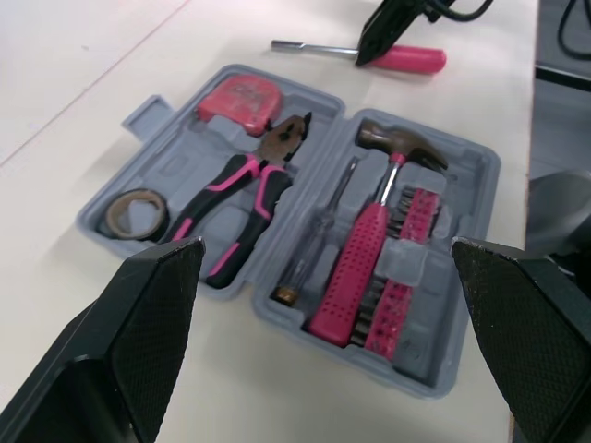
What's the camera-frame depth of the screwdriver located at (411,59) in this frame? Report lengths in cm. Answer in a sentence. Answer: It's about 35.0 cm away.
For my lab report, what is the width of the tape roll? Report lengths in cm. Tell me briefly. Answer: Best guess: 4.2 cm.
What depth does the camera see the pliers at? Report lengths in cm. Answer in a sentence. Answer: That's 27.9 cm.
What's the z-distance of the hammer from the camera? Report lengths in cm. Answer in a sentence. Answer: I'd estimate 20.5 cm.
